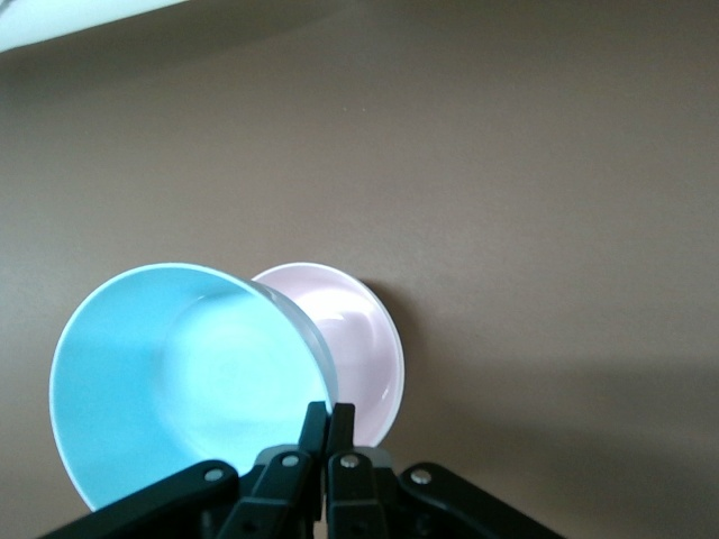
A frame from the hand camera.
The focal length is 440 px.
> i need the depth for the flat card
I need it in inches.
I don't see the flat card anywhere in the frame.
> Quick check: how far is the point at 679,484 from the point at 175,468 (inches)?
roughly 9.7 in
> What's the camera's distance to the point at 427,255 (inches)?
10.9 in, roughly.
> At which pixel can you see the pink bowl, and how far away, in inches?
360,336, 11.0 in
